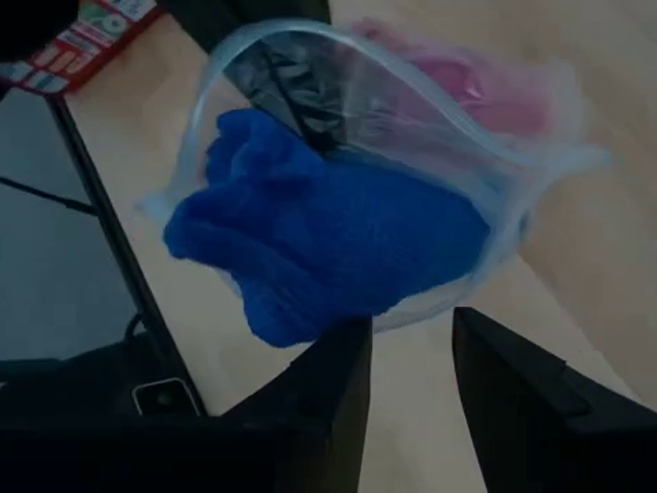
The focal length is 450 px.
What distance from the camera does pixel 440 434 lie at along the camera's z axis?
0.840 feet

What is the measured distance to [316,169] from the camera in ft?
0.343

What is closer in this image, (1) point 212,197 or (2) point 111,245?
(1) point 212,197

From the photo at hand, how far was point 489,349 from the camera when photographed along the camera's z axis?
3.08 inches

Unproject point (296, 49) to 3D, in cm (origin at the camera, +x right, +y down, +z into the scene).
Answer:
(-0.7, -4.2, 9.6)

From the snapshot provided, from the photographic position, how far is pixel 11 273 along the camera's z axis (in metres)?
0.470

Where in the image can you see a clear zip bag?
[500, 178]

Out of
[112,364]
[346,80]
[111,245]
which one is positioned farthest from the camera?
[111,245]

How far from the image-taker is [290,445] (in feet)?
0.137

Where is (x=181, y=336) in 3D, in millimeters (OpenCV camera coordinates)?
(-113, 70, 357)

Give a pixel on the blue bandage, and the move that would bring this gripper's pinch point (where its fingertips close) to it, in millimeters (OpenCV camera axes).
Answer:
(322, 240), offset (-22, -20, -3)

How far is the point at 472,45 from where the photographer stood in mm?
279

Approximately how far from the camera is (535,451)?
2.45 inches

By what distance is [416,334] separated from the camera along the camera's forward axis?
27.1 centimetres

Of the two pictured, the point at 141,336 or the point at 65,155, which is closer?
the point at 141,336

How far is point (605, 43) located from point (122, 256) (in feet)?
1.282

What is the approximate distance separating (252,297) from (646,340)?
0.214m

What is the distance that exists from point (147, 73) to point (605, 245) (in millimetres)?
400
